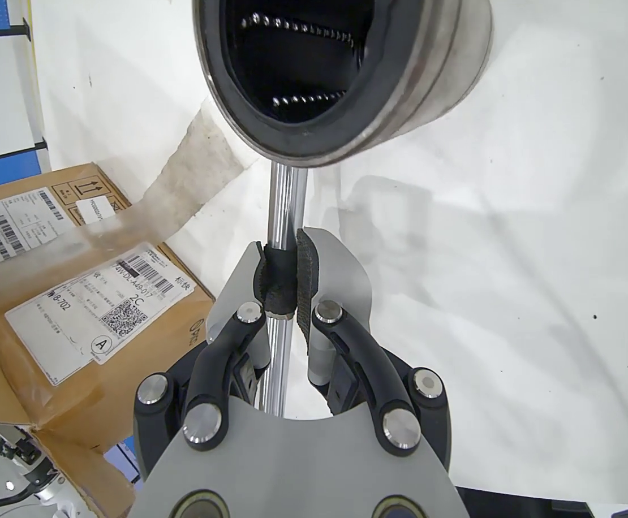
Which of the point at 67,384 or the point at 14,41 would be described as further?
the point at 14,41

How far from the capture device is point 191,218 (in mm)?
235

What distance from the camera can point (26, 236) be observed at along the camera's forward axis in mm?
235

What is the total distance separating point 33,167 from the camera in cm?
305.4

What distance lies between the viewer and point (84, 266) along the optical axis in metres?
0.249

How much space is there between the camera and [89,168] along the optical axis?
0.298m

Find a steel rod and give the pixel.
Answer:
(284, 203)

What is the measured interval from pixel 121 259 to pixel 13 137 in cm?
404.5

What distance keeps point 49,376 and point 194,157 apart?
0.657 ft

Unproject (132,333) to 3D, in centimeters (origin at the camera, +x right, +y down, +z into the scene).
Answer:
(-16.2, 6.6, 23.6)

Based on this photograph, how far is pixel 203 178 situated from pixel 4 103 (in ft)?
12.545

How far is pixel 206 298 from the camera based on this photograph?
0.902 ft

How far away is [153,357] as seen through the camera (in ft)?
0.794

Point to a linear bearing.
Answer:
[360, 61]

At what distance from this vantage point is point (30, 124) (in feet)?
8.534

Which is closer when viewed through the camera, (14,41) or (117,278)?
(117,278)

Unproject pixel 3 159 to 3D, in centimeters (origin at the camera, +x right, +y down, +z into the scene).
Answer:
(-353.8, -111.7, 271.7)

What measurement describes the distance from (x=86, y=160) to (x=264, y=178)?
31.2 centimetres
